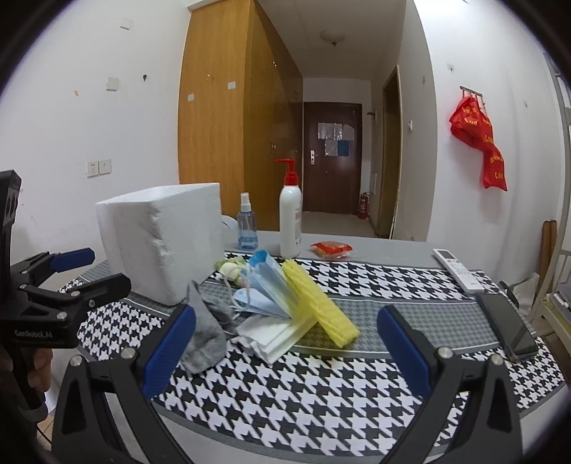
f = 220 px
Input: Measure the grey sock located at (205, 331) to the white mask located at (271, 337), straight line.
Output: 71mm
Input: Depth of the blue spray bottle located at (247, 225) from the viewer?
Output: 480mm
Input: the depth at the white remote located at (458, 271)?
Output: 335mm
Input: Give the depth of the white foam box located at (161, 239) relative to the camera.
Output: 255mm
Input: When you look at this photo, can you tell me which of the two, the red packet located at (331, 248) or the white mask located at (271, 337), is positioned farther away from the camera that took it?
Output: the red packet
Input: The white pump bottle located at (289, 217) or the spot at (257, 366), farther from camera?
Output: the white pump bottle located at (289, 217)
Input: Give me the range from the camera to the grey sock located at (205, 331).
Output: 205mm
